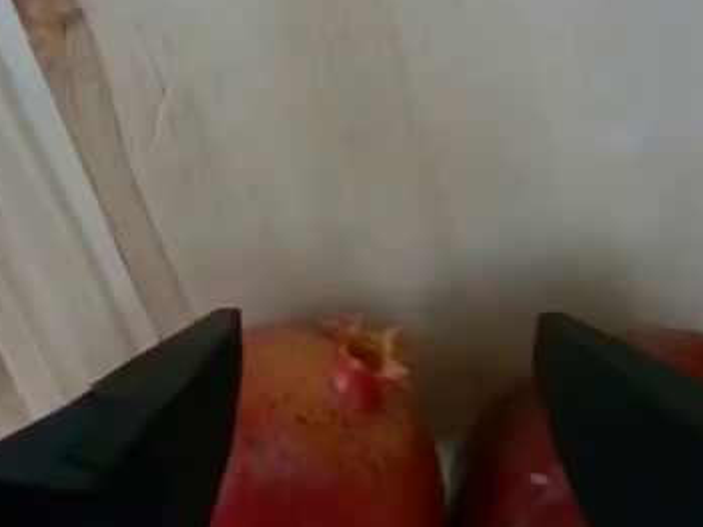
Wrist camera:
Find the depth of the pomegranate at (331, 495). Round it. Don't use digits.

five inches

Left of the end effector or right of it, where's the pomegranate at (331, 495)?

left

